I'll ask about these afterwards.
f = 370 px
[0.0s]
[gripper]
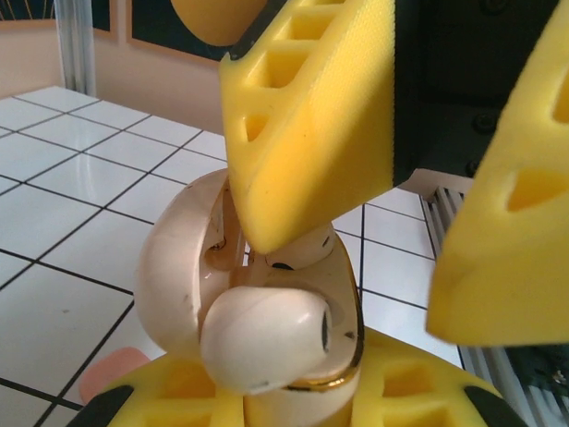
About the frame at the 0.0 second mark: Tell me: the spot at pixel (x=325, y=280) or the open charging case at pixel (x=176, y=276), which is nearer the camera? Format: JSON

{"estimate": "open charging case at pixel (x=176, y=276)"}

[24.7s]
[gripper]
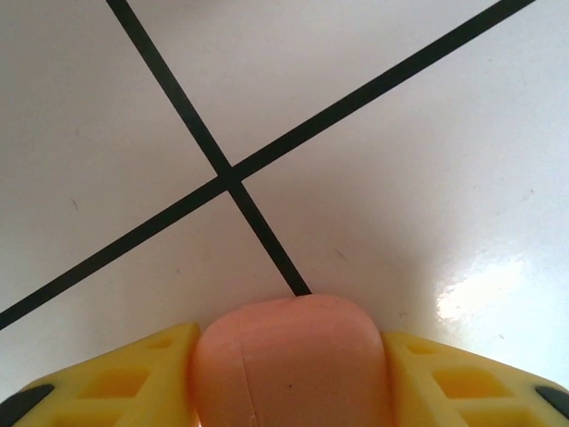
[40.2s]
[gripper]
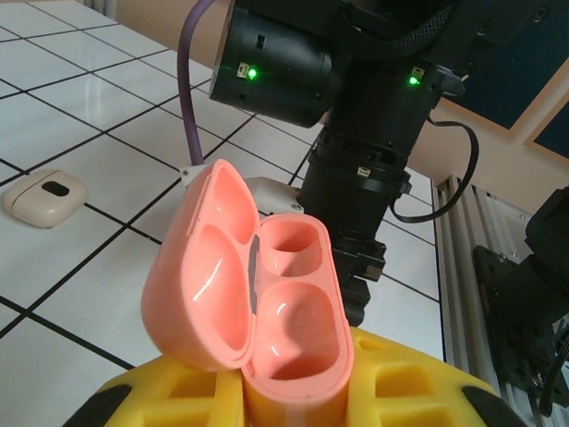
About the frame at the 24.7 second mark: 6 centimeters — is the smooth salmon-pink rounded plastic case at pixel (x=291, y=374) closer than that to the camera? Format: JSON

{"estimate": false}

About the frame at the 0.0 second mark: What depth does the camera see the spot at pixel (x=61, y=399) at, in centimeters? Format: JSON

{"estimate_cm": 23.6}

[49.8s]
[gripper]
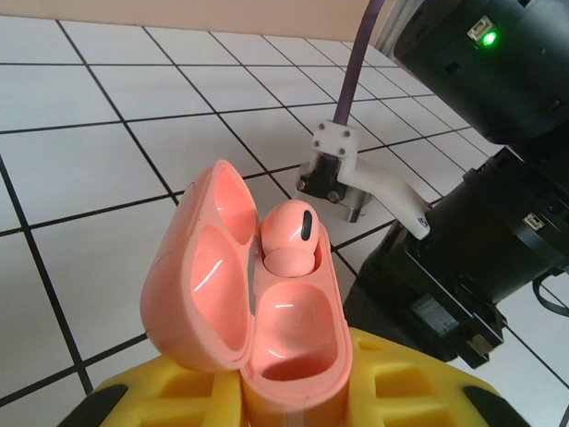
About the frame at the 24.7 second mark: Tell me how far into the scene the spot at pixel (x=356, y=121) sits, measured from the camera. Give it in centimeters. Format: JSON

{"estimate_cm": 8.4}

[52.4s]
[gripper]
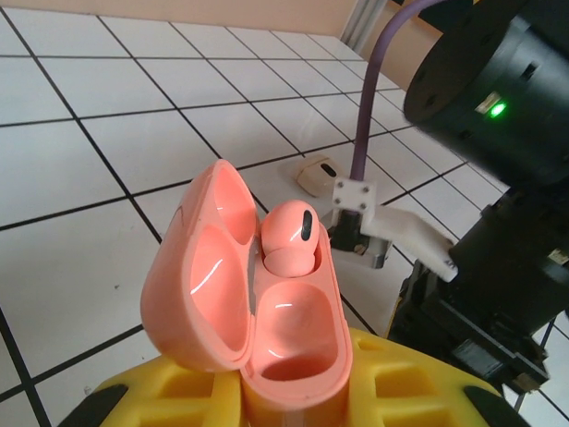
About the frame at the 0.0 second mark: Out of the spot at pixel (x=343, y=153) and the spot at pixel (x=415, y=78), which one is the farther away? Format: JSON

{"estimate": "spot at pixel (x=415, y=78)"}

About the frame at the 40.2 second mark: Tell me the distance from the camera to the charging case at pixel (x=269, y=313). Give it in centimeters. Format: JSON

{"estimate_cm": 7.4}

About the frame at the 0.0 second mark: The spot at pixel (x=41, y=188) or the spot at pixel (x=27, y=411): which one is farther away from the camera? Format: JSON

{"estimate": "spot at pixel (x=41, y=188)"}

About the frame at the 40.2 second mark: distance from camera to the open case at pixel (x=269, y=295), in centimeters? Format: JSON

{"estimate_cm": 7.6}

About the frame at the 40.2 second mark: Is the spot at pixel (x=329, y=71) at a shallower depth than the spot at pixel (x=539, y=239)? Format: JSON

{"estimate": true}

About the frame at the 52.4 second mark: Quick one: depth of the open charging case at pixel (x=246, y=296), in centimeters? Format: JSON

{"estimate_cm": 7.5}

